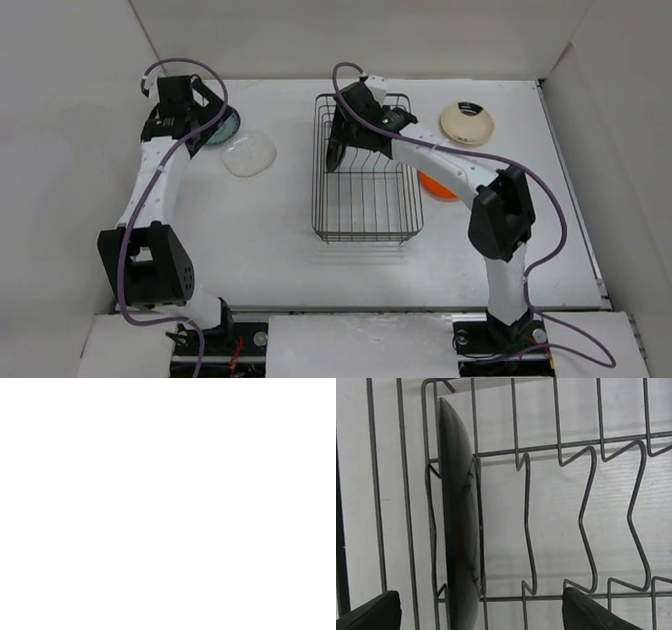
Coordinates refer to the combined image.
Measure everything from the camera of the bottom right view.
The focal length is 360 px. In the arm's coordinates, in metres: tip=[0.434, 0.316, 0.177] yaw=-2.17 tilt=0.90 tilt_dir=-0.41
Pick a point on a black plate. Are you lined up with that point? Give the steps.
Black plate: at (457, 538)
Where the gripper would land, going straight down: (529, 574)
Offset right in the picture ≈ -0.013 m
Offset up in the picture ≈ 0.025 m
Picture right, in the arm's axes = (cos(yaw), sin(yaw)) = (cos(-2.17), sin(-2.17)) = (-0.564, -0.826)
Picture up, in the arm's axes = (-sin(yaw), cos(yaw)) = (0.826, -0.564)
Move = offset right · picture right + offset up · picture up = -0.013 · (-0.564, -0.826) + 0.025 · (0.826, -0.564) = (0.028, -0.003) m
Goal = tip + move = (0.434, 0.316) + (0.028, -0.003) = (0.462, 0.313) m
Distance to move = √(0.028² + (-0.003)²) = 0.028 m
Lined up (within 0.02 m)? 0.028 ≥ 0.02, so no
